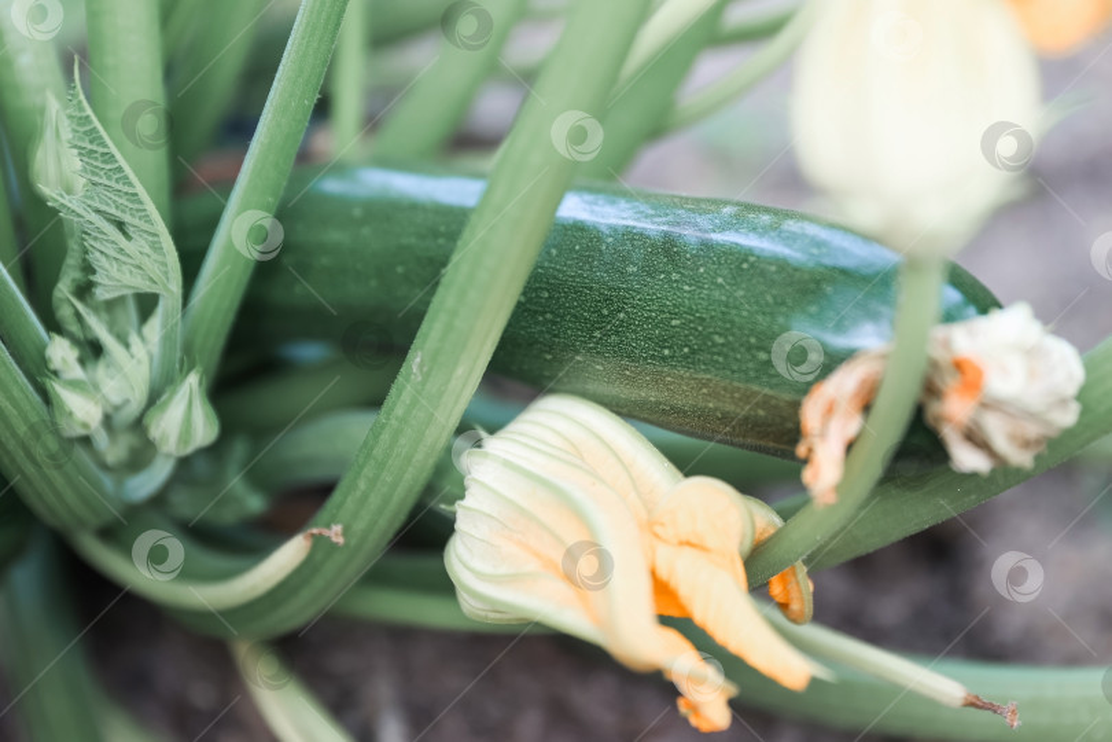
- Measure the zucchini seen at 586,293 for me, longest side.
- 203 mm
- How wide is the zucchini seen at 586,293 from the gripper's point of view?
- 51 mm
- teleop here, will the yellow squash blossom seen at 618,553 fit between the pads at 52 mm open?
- yes
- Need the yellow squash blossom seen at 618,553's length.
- 85 mm
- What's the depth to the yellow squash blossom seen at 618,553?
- 340 mm
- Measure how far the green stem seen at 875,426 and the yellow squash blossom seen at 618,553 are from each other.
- 57 mm
